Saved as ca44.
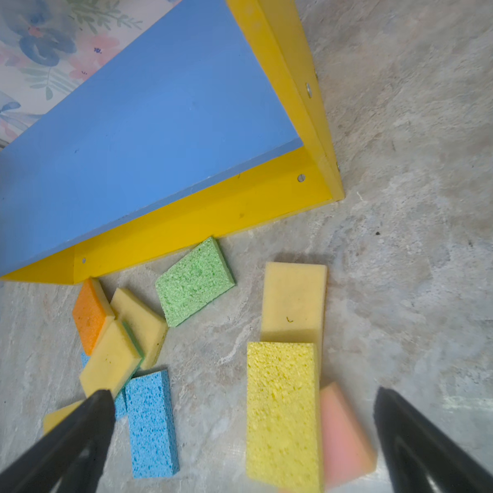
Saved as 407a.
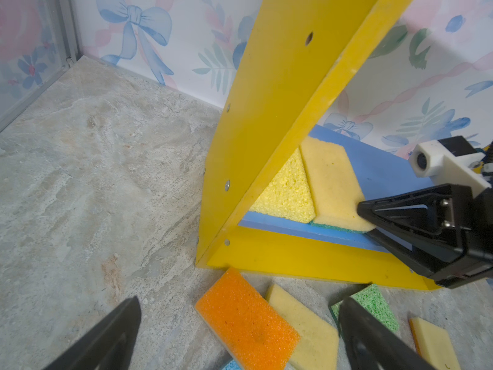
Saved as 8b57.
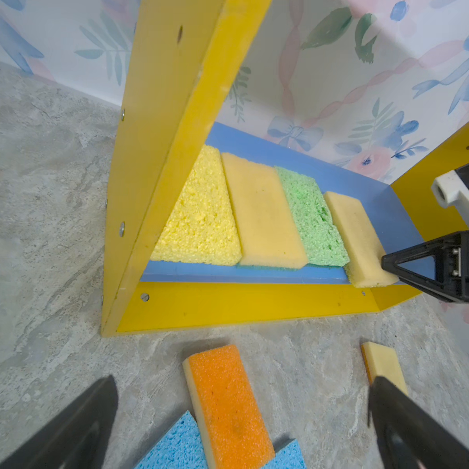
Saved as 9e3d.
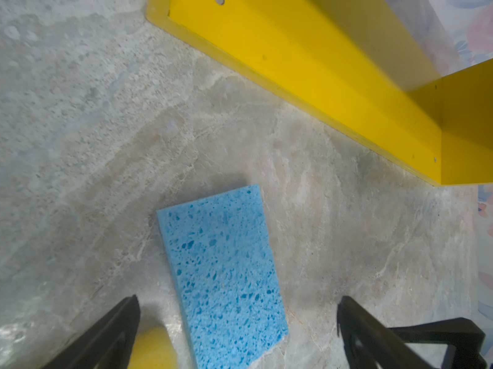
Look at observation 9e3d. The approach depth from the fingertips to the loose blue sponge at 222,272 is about 43 millimetres.
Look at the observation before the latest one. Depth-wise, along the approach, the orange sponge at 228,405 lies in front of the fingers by 114 millimetres.
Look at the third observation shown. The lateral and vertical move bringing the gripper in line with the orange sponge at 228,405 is 12 millimetres left and 182 millimetres down.
